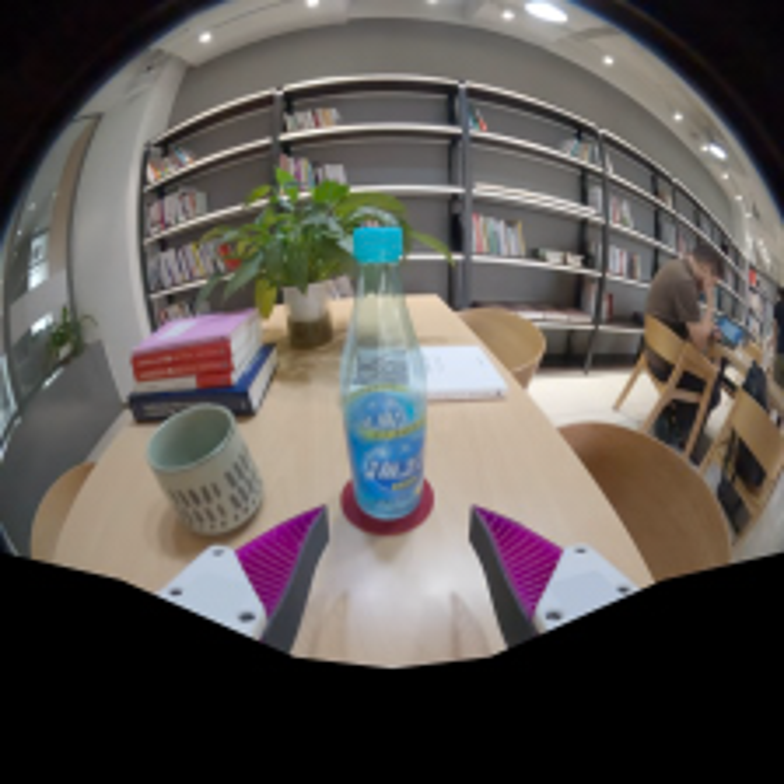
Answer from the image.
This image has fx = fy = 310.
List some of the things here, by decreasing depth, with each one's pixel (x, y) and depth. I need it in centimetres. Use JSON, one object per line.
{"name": "wooden chair", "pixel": [505, 334], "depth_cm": 87.8}
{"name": "white notebook", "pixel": [453, 372], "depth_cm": 46.5}
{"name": "green potted plant", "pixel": [299, 243], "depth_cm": 44.9}
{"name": "blue book", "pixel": [243, 397], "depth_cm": 38.0}
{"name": "red book", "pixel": [204, 337], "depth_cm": 36.0}
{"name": "red round coaster", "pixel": [351, 509], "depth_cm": 26.4}
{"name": "ceramic cup", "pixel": [201, 460], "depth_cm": 19.1}
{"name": "clear plastic bottle", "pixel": [383, 379], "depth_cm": 18.4}

